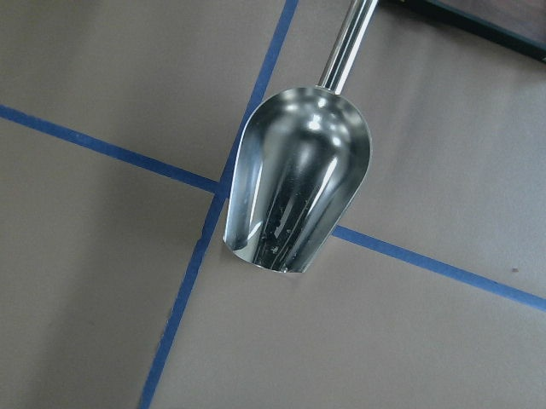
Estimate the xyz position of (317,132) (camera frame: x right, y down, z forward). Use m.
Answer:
(0.032, -0.052, 0.289)

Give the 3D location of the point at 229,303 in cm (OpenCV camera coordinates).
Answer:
(-3.6, 8.2, 32.1)

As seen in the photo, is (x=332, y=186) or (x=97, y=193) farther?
(x=97, y=193)

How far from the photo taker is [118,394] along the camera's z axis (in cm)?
31.6

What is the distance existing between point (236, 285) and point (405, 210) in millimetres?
153

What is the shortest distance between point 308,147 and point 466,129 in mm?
143

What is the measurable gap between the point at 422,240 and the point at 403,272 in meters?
0.03

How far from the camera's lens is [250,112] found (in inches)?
12.80

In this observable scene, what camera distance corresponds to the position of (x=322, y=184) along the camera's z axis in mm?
293

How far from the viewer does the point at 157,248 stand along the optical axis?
320 mm

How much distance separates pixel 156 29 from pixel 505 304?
0.37 m

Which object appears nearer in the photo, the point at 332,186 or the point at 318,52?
the point at 332,186

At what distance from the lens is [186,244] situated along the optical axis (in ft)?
1.05

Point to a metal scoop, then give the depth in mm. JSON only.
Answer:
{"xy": [299, 183], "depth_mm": 296}

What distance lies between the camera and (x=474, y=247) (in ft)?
1.08

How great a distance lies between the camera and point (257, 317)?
32.2 centimetres

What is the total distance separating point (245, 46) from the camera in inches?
12.83
